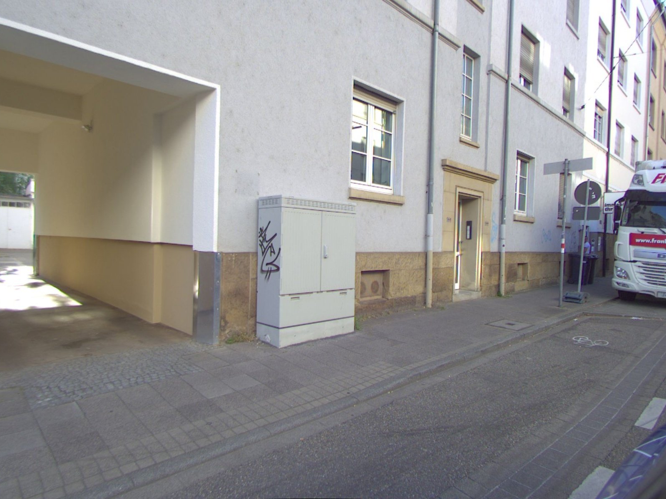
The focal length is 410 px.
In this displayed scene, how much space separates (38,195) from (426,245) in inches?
449

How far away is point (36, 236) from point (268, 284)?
1070 cm

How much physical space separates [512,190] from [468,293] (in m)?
3.48

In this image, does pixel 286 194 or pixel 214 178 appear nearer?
pixel 214 178

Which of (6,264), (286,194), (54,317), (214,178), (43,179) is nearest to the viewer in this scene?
(214,178)

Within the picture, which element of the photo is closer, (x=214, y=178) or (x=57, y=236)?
(x=214, y=178)

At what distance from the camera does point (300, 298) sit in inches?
209

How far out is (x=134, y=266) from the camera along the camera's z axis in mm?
6763

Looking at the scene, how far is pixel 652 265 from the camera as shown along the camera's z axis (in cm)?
1072

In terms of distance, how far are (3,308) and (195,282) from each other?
4002 millimetres

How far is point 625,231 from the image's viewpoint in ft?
36.4

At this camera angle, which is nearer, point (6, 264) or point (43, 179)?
point (43, 179)

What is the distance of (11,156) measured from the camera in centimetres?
1160

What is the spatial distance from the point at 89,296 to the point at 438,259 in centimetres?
723

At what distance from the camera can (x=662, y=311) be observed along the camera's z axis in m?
9.52

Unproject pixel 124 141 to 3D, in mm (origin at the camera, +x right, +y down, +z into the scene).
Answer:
(-3540, -1766, 6863)

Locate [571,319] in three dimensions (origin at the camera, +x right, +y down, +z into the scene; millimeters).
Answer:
(4566, 1290, 8142)

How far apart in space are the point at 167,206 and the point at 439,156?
5.51 metres

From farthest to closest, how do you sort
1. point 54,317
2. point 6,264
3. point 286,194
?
point 6,264 → point 54,317 → point 286,194

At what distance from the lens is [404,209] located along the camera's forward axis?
788 centimetres

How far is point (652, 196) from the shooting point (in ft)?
35.3

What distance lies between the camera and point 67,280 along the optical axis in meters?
9.91

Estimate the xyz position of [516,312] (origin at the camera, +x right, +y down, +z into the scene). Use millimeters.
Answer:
(3593, 1181, 8267)
